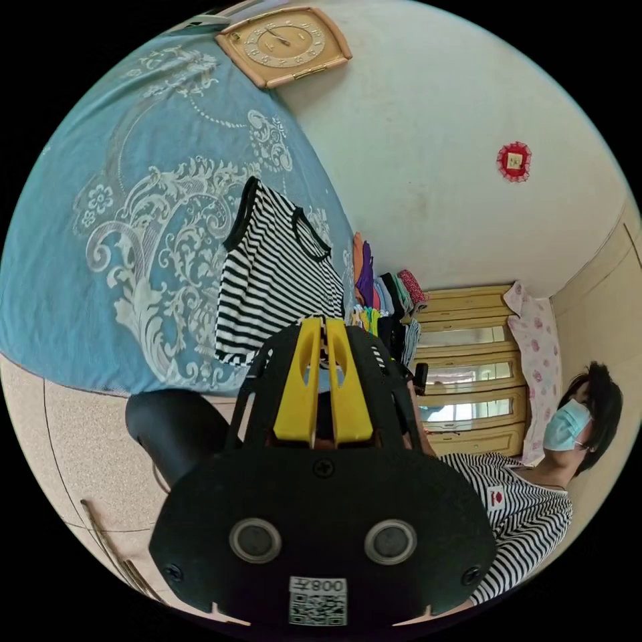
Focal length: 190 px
How far from the camera would you say the surface at <202, 262> is, in metres?

0.46 m.

Work out which of the surface at <384, 225> and the surface at <473, 301> is closer to the camera.

The surface at <384, 225>.

Depth estimate for the surface at <443, 396>, please. Measure in metres.

2.92 m.

Taking depth into account, what's the distance between the surface at <487, 364> and the surface at <429, 287>, in metres?

1.94 m.

How much distance separates the camera from the surface at <487, 364>, in metres?

2.66 m.

Let me know the depth of the surface at <190, 318>. Measure in metres.

0.42 m.

Estimate depth: the surface at <429, 287>. Measure in metres.

3.48 m.

how far apart the surface at <202, 262> and the surface at <190, 318>
Measure in metres.

0.17 m.

